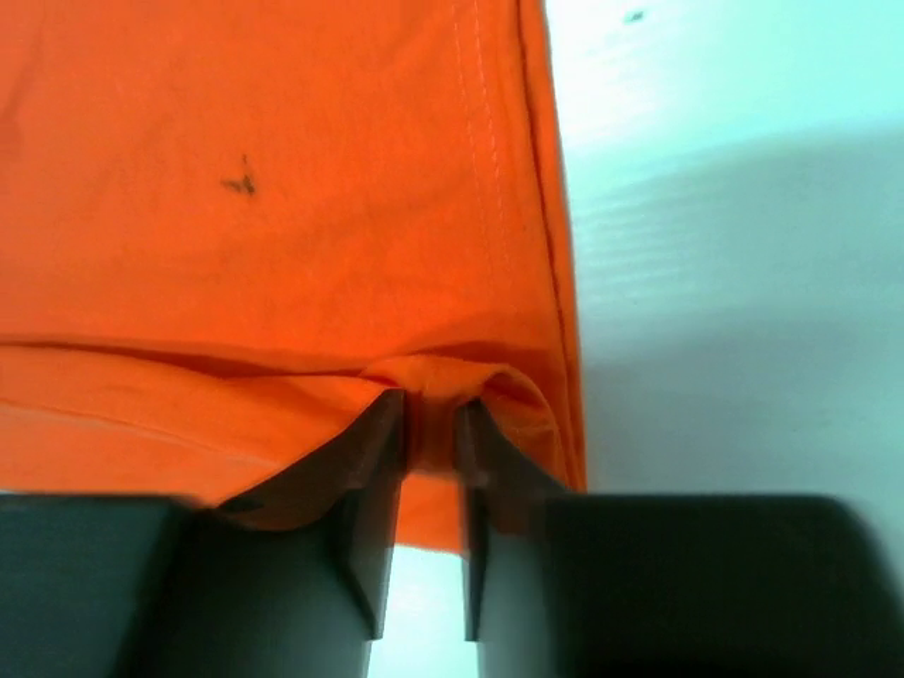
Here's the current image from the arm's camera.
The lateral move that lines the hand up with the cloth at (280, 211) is 5.1 centimetres left.
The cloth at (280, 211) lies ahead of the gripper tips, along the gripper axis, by 6.8 centimetres.
